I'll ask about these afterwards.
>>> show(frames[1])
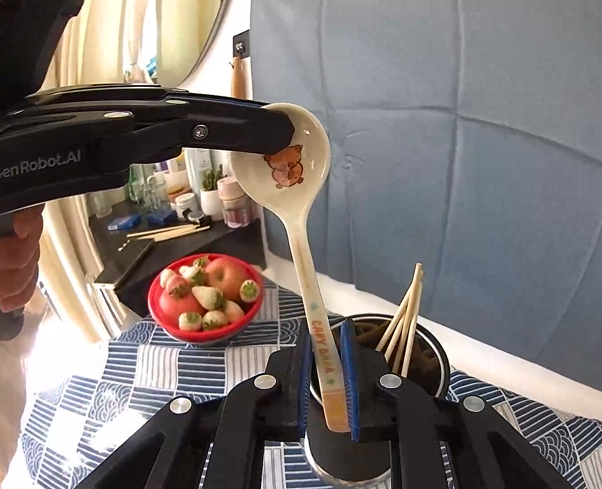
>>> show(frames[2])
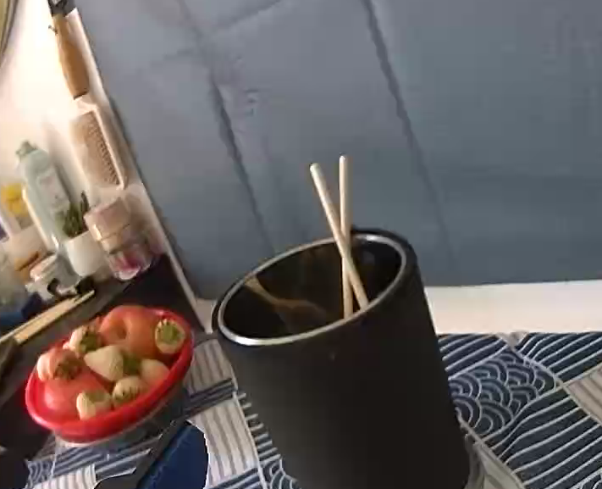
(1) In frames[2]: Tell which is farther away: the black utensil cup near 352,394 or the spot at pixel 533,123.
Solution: the spot at pixel 533,123
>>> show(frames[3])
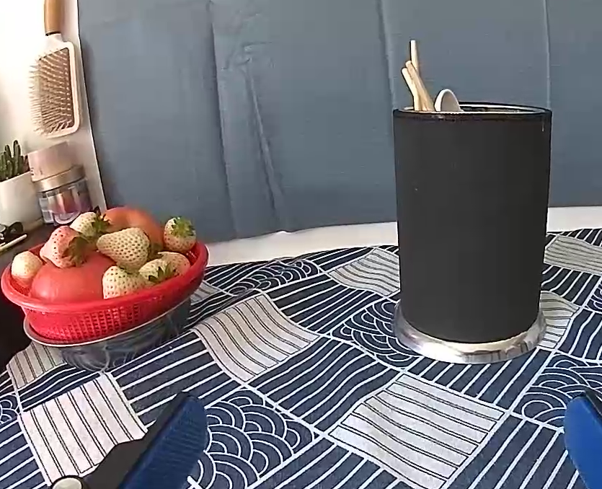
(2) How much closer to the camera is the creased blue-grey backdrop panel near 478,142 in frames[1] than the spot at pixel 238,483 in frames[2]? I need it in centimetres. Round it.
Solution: 12cm
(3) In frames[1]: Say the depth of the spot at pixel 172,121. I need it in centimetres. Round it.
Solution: 7cm
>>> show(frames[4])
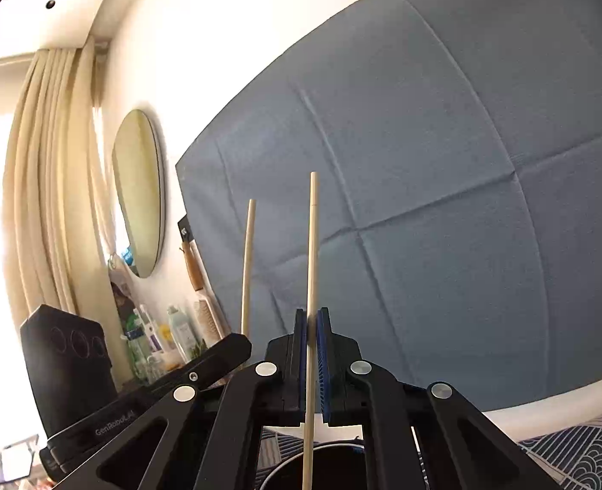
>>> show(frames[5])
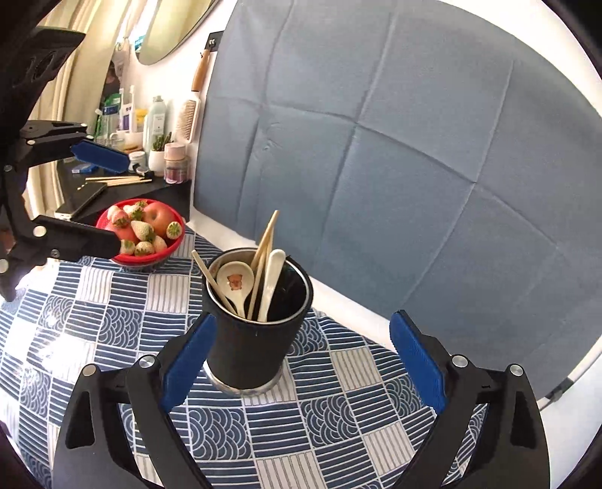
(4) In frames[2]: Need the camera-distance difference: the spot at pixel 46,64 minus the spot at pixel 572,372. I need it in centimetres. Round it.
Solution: 32cm
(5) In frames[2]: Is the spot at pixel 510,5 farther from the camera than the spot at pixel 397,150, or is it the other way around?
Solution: the spot at pixel 397,150
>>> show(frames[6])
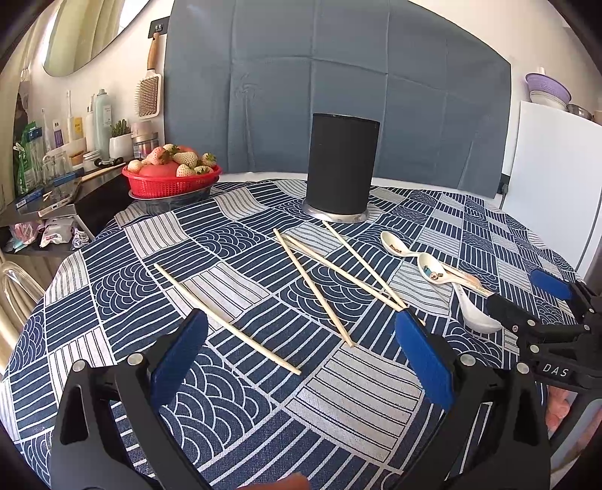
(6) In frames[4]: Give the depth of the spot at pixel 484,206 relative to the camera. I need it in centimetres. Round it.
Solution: 23cm
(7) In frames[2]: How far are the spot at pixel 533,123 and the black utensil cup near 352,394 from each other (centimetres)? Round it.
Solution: 28cm
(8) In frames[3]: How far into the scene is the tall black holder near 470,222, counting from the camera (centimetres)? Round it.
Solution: 25cm
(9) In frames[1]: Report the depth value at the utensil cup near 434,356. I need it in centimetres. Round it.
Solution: 18cm
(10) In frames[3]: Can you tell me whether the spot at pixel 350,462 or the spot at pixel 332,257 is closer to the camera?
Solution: the spot at pixel 350,462
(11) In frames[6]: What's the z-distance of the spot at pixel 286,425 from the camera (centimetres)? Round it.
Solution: 11cm
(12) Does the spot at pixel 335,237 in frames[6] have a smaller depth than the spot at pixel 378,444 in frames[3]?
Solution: no
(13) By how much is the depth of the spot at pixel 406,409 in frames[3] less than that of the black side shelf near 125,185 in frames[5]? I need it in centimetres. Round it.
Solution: 22cm
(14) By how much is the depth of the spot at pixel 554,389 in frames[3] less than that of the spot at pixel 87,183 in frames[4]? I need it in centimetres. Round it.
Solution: 67cm
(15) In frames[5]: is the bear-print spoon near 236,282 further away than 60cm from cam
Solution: no
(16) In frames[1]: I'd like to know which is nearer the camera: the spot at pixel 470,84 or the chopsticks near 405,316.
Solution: the chopsticks near 405,316
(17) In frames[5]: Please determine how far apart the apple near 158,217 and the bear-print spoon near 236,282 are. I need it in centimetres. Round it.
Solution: 24cm
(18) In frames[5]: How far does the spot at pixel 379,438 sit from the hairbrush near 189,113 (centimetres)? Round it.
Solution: 76cm
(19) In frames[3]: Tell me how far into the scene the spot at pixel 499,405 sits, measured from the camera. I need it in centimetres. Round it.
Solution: 23cm
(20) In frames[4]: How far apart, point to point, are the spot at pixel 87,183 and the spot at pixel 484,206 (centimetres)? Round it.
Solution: 138cm
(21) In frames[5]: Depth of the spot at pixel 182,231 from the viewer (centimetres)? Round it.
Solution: 38cm
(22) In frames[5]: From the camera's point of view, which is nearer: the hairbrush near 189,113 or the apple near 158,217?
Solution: the apple
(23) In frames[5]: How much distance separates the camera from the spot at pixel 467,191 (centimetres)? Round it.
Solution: 27cm
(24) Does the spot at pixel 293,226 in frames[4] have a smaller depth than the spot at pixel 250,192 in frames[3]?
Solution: yes
